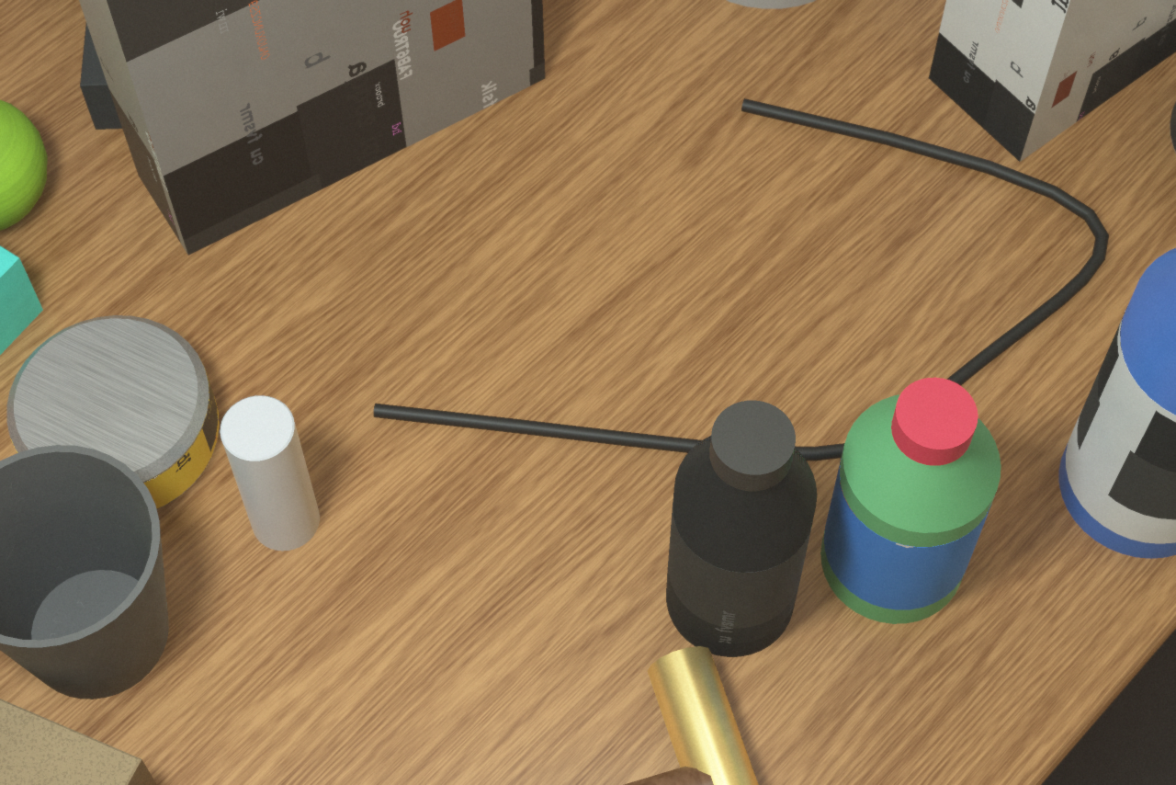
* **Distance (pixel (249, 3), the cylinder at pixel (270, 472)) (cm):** 19.0
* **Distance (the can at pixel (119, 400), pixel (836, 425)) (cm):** 30.7
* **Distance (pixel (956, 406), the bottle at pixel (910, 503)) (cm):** 4.1
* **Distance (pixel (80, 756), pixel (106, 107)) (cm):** 32.6
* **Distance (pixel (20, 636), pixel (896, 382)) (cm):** 38.7
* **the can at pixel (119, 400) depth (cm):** 85.5
